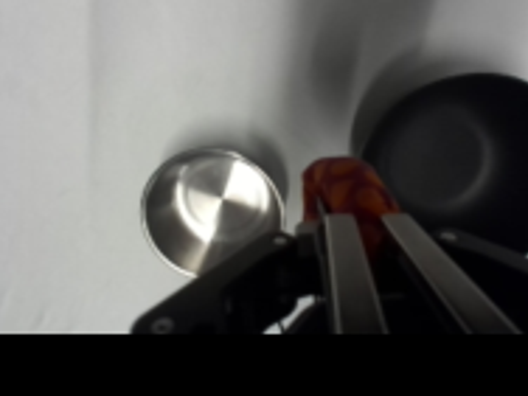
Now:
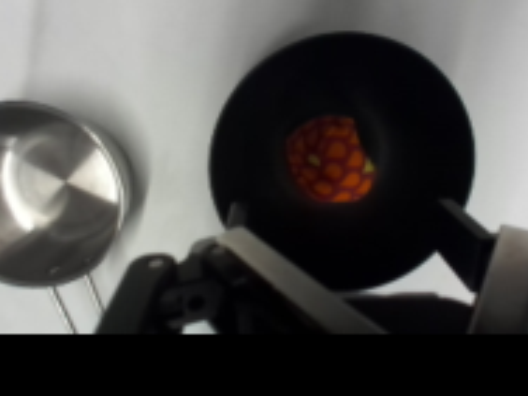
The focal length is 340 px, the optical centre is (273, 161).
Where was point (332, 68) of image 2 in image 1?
[443, 93]
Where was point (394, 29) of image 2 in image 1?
[493, 48]
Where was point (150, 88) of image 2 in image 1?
[285, 120]
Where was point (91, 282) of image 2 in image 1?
hidden
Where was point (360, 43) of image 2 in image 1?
[476, 79]
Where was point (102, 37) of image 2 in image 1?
[245, 84]
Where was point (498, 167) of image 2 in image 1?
out of view
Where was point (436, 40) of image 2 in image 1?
out of view
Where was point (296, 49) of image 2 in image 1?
[422, 90]
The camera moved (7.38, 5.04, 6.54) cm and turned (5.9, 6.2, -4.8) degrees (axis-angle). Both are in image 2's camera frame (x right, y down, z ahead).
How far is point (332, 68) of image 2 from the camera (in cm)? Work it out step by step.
In image 1: (443, 93)
Lens distortion: small
Corrected for the turn = (443, 93) rotated by (-5.9, -6.2, 4.8) degrees = (401, 143)
Parallax in y = 143 - 68 = 75 px
Pixels from centre = 143 - 161 = -18 px
Depth = (focal length × move down - pixels from centre × move ahead) / parallax = (340 × 5.04 - (-18) × 6.54) / 75 = (1713.6 - (-117.72)) / 75 = 1831.32 / 75 = 24.4 cm
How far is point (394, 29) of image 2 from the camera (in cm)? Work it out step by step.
In image 1: (493, 48)
Lens distortion: small
Corrected for the turn = (493, 48) rotated by (-5.9, -6.2, 4.8) degrees = (446, 107)
Parallax in y = 107 - 29 = 78 px
Pixels from centre = 107 - 161 = -54 px
Depth = (focal length × move down - pixels from centre × move ahead) / parallax = (340 × 5.04 - (-54) × 6.54) / 78 = (1713.6 - (-353.16)) / 78 = 2066.76 / 78 = 26.5 cm
